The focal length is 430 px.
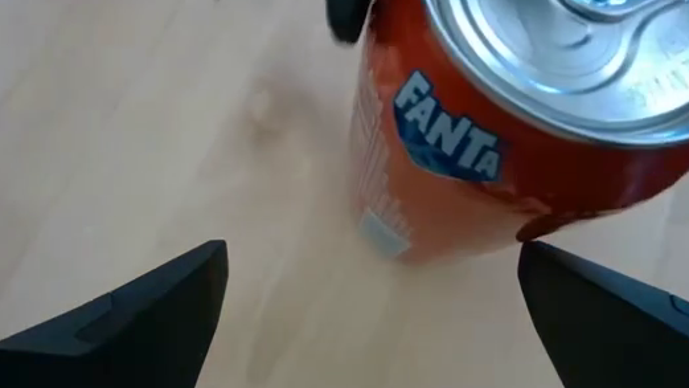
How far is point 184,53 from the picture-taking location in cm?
19.2

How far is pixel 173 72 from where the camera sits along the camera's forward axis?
190mm

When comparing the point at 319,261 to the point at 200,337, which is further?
the point at 319,261

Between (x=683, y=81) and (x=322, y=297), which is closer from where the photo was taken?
(x=683, y=81)

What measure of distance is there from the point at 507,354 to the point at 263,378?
3.75 inches

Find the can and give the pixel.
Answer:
(499,113)

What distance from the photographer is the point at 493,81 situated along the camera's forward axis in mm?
67

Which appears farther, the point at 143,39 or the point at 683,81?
the point at 143,39

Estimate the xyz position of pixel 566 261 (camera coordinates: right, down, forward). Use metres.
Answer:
(0.047, 0.014, 0.092)

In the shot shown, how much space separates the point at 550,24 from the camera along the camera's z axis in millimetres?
71

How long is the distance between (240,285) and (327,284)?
0.035 m

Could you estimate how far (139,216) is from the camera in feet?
0.575

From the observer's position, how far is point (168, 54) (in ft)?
0.629

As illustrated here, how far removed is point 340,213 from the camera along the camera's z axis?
18.0 cm

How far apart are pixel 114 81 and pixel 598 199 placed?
193 mm

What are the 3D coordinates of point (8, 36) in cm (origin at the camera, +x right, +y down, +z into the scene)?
(-15.7, -7.3, 19.0)

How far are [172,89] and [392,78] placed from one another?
140 millimetres

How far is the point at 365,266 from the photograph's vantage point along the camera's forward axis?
0.175 meters
